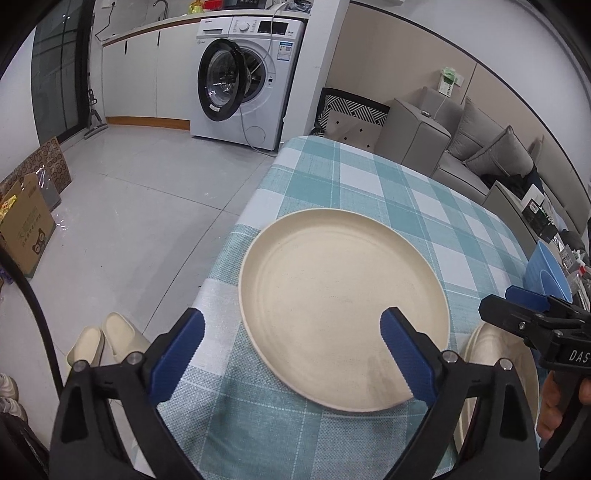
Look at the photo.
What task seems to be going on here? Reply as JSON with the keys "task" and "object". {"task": "picking up or placing tableware on a table", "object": "plate"}
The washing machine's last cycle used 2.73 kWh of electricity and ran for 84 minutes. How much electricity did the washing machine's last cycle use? 2.73 kWh
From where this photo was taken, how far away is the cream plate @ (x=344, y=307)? 19.2 cm
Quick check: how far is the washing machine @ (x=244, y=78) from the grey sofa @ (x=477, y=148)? 150.2 cm
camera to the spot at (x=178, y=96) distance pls 119.5 cm
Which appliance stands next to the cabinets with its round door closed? It's a washing machine, but its round door is open rather than closed.
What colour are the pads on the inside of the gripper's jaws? The pads are dark blue.
